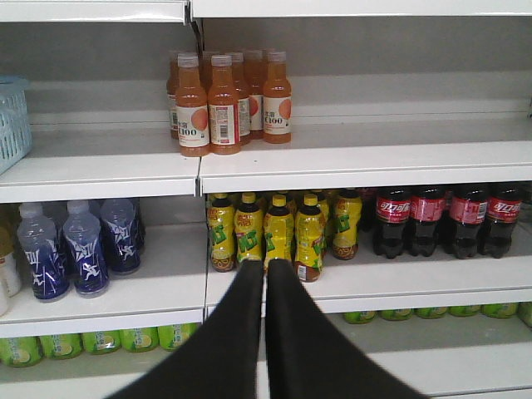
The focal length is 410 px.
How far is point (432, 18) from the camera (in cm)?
100.2
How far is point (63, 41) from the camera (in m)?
0.957
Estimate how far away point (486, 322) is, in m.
1.179
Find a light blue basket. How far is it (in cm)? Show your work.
Pixel: (15, 133)
Edge pixels: (15, 76), (15, 163)
Span in the image = 163 - 76 = 87 px
Actual span: about 17.3 cm
Depth = focal length * actual span / span in the image = 410 * 17.3 / 87 = 81.5 cm
